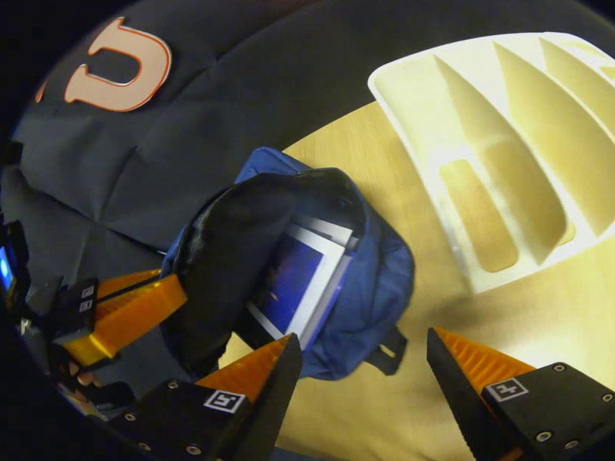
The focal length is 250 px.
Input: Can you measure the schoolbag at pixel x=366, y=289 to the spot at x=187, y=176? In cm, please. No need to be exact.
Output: Approximately 61 cm.
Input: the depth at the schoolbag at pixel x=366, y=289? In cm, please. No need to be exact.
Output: Approximately 26 cm.
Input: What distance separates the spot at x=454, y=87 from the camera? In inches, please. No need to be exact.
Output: Approximately 7 in.
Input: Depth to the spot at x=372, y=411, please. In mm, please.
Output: Approximately 231 mm.
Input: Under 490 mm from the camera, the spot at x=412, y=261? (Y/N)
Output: Y.
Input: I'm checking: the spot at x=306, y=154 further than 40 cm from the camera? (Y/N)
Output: Y.
